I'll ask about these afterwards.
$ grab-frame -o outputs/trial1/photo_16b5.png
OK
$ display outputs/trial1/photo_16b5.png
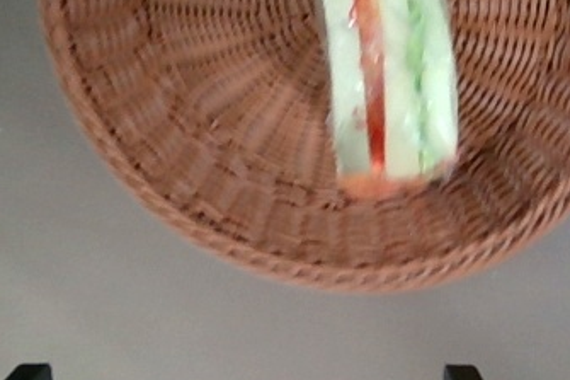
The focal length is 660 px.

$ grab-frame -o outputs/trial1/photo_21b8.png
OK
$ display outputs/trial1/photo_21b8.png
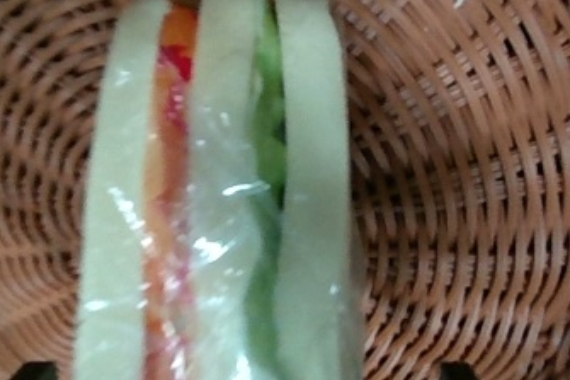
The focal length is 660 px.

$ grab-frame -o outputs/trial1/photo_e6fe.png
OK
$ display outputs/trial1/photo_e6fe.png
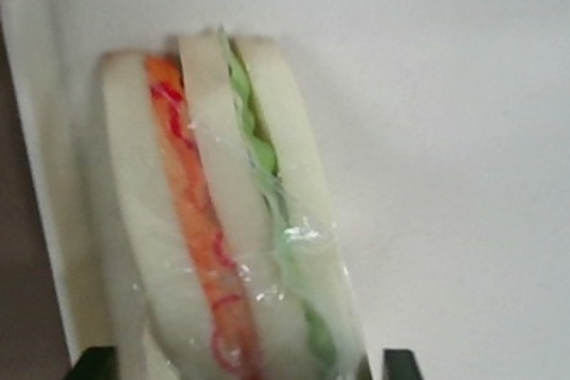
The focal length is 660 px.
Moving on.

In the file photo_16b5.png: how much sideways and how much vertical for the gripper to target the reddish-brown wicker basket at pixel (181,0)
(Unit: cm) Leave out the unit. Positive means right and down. [-5.2, -10.6]
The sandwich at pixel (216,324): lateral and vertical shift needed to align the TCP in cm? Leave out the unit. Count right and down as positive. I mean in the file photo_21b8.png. [-0.3, -3.2]
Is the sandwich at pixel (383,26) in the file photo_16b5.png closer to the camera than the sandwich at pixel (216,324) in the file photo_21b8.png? no
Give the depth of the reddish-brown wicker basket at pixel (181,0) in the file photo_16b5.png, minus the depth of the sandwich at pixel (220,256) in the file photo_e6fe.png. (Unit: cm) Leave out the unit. 22.3
